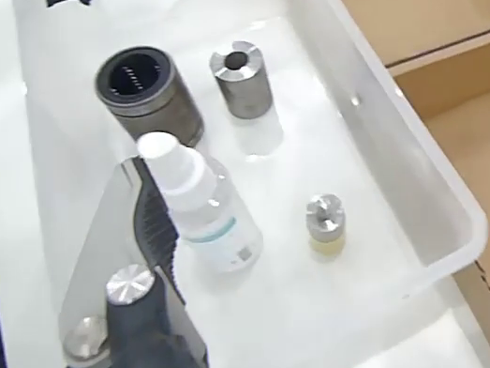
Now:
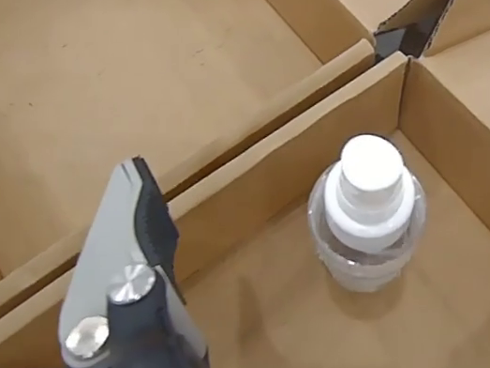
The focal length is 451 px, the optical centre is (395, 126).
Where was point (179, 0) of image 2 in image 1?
out of view
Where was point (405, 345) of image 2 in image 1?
out of view
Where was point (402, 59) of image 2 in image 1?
out of view
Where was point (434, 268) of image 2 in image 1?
out of view
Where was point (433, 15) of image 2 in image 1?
out of view
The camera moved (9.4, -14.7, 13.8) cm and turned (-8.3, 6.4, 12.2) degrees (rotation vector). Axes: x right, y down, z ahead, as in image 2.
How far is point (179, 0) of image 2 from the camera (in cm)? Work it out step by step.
Same point in image 1: out of view, so can't triangulate
Estimated depth ~ 29.2 cm
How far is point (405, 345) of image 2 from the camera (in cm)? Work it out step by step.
Same point in image 1: out of view, so can't triangulate
Estimated depth ~ 21.5 cm
